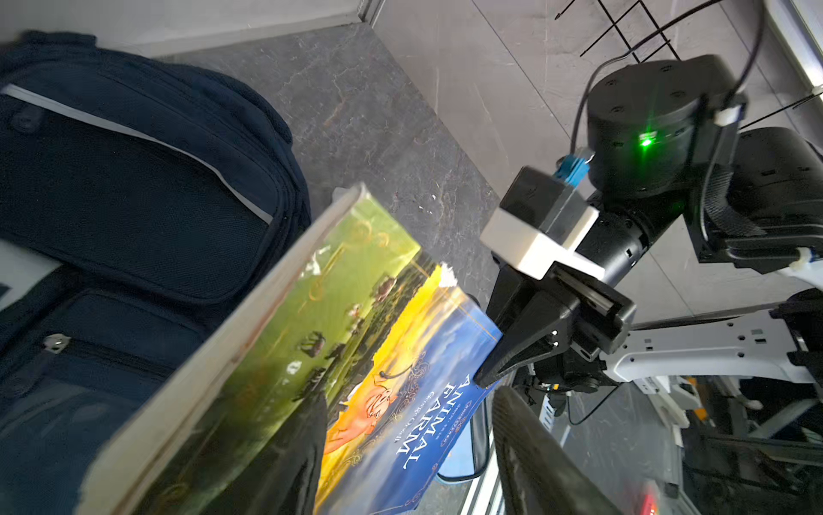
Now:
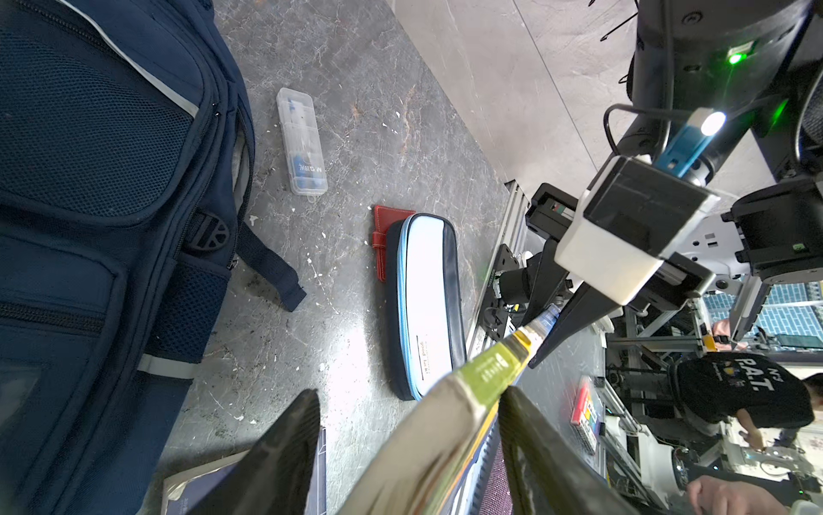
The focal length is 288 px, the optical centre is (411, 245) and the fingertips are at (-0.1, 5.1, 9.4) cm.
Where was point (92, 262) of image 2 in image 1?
[193, 331]
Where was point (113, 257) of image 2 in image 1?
[205, 326]
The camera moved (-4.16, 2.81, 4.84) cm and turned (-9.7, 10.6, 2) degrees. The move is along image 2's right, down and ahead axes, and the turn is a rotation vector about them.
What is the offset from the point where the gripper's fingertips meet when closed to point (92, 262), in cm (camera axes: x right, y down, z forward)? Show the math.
In image 1: (193, 331)
Lens distortion: small, but non-square pixels can throw off triangulation
Depth by eye ≈ 18.3 cm
Right of the camera = (x − centre x) × depth ÷ focal length = (92 − 411) × 18.3 ÷ 288 = -20.3 cm
Down from the camera = (y − centre y) × depth ÷ focal length = (262 − 245) × 18.3 ÷ 288 = 1.1 cm
From the fingertips = (right, down, depth) − fingertips = (-20.3, 1.1, 18.3) − (-0.1, 5.1, 9.4) = (-20.2, -4.0, 8.9) cm
Is that point where the fingertips would close? no
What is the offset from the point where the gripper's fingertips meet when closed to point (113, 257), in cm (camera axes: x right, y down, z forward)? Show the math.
In image 1: (205, 326)
Lens distortion: small, but non-square pixels can throw off triangulation
Depth by eye ≈ 19.3 cm
Right of the camera = (x − centre x) × depth ÷ focal length = (113 − 411) × 19.3 ÷ 288 = -20.0 cm
Down from the camera = (y − centre y) × depth ÷ focal length = (257 − 245) × 19.3 ÷ 288 = 0.8 cm
From the fingertips = (right, down, depth) − fingertips = (-20.0, 0.8, 19.3) − (-0.1, 5.1, 9.4) = (-19.9, -4.3, 9.9) cm
Is that point where the fingertips would close? no
